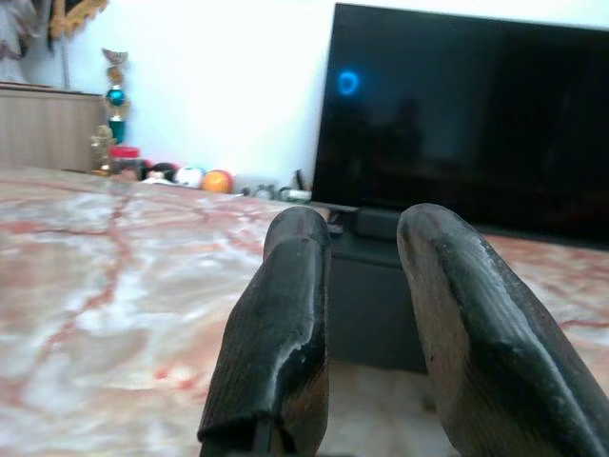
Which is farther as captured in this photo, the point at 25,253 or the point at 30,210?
the point at 30,210

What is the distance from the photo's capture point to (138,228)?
0.58m

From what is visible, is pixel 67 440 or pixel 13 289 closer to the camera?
pixel 67 440

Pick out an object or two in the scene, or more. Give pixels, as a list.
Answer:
- dark screen (458, 115)

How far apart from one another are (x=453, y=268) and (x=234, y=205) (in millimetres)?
750

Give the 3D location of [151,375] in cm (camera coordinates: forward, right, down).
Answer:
(28.3, -11.3, 11.2)

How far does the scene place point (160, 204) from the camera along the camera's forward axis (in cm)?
73.8

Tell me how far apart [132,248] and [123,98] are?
1177 mm

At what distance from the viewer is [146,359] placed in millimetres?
300

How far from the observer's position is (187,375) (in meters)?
0.29

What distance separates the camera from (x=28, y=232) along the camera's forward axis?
20.50 inches

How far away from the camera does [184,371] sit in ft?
0.96

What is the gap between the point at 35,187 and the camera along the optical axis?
770 mm

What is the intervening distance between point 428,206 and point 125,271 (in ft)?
1.39

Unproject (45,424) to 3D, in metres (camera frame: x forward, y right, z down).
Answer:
(0.232, -0.158, 0.121)

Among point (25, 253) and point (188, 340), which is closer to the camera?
point (188, 340)

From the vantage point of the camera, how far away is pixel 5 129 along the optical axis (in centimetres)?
112.2

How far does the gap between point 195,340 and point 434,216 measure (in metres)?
0.29
